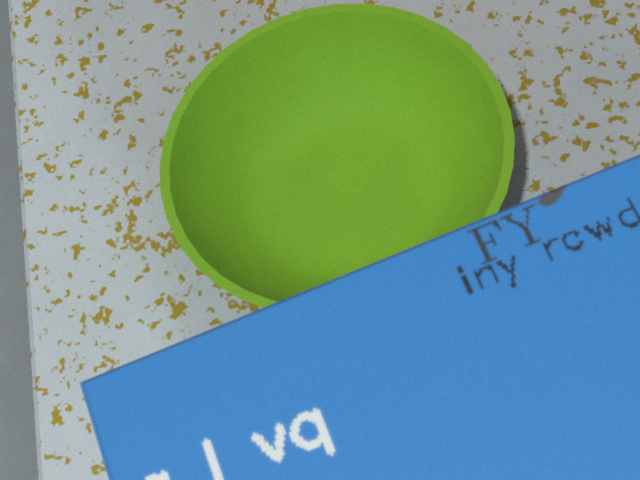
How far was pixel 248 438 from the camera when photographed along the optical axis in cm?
19.4

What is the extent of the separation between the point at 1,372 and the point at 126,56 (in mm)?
897

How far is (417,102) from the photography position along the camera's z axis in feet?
1.498

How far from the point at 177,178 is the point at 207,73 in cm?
3.5

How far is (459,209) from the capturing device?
1.432 feet

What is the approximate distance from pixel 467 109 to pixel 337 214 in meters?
0.050

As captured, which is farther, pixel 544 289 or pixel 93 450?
pixel 93 450

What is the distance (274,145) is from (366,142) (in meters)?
0.029

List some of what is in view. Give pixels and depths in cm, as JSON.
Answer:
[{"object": "bowl", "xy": [332, 148], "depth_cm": 46.1}]

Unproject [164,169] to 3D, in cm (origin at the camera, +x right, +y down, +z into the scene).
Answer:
(-4.6, -2.1, 43.8)

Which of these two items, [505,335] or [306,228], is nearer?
[505,335]

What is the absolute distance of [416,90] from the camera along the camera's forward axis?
45.6 cm

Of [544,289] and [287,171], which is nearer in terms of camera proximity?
[544,289]

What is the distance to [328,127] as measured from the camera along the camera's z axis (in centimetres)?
46.5

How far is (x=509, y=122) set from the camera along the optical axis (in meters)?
0.425

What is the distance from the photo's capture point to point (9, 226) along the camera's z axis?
4.639 ft

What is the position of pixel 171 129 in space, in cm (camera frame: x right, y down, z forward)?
(-4.4, -3.3, 44.4)

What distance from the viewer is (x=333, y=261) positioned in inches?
17.45
